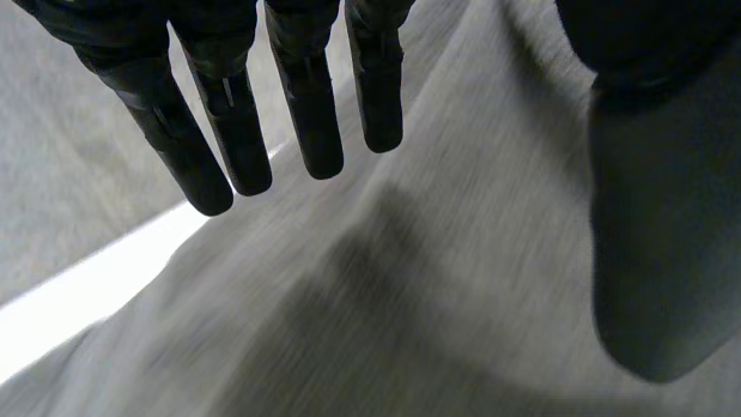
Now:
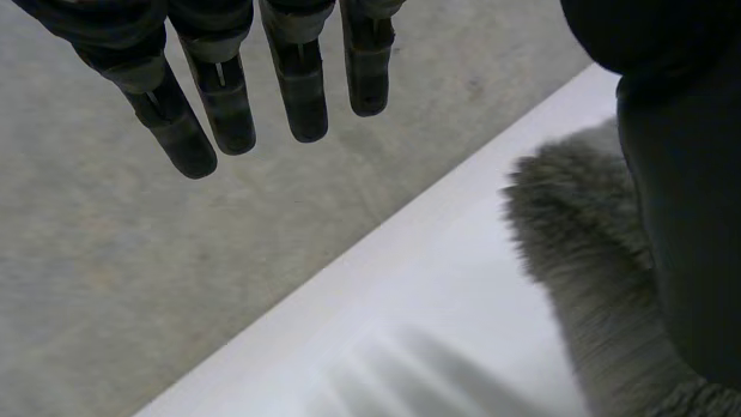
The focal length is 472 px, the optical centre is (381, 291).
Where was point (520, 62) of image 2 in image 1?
[274, 93]
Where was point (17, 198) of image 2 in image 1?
out of view
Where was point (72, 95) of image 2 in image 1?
out of view
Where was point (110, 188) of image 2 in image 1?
out of view
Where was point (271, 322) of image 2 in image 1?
out of view
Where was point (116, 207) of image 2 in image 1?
out of view
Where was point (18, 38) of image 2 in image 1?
out of view
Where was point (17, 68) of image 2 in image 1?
out of view
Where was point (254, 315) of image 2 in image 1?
out of view
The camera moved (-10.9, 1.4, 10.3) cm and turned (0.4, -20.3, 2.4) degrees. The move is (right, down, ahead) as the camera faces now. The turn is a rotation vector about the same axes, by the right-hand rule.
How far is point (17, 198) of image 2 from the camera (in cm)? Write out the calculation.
Same point in image 1: out of view, so can't triangulate
Depth by eye: about 47.8 cm
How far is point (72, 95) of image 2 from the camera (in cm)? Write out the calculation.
Same point in image 1: out of view, so can't triangulate
Depth by eye: about 47.9 cm
